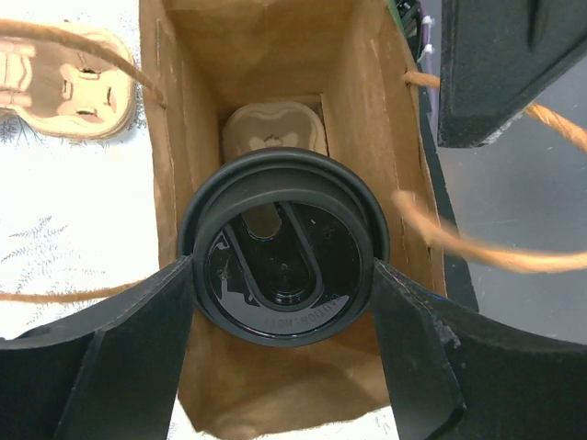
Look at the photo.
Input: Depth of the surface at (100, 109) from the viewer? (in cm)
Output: 37.4 cm
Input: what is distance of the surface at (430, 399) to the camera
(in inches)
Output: 3.4 in
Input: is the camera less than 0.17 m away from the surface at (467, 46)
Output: Yes
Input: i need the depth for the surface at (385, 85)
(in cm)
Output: 20.4 cm
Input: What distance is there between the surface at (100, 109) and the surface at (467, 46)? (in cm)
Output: 37.6 cm
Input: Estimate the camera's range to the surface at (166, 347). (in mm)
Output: 111 mm
